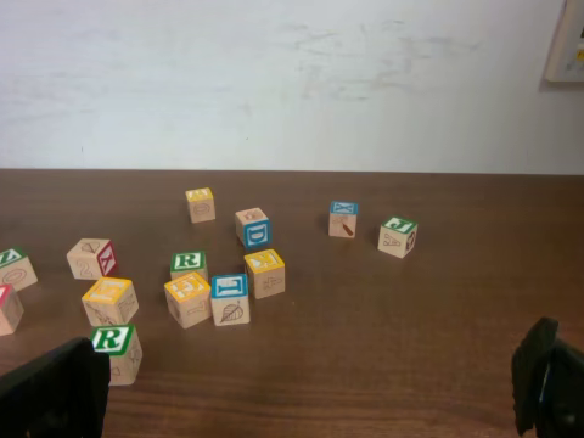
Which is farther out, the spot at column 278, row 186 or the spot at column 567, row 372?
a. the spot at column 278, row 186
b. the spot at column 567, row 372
a.
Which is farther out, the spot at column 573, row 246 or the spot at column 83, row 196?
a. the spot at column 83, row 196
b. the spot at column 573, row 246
a.
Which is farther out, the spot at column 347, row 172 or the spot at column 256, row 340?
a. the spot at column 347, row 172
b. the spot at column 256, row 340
a.
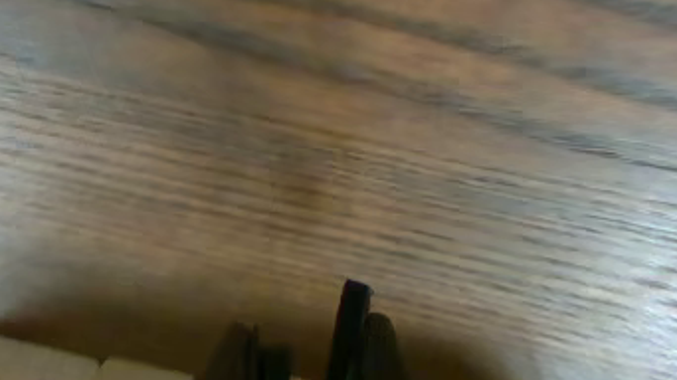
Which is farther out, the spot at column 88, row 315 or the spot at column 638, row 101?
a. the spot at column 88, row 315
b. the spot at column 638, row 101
a.
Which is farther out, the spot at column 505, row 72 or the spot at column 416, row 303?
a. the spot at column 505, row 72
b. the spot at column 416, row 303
b.
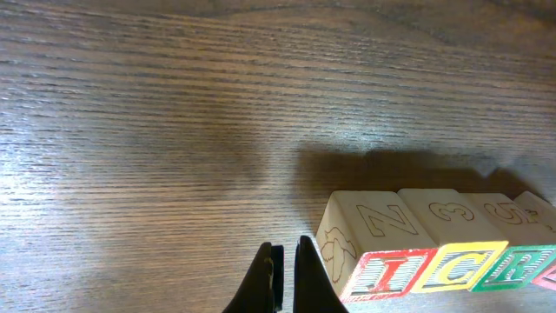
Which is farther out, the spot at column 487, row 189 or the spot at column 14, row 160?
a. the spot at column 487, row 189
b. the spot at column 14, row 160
a.
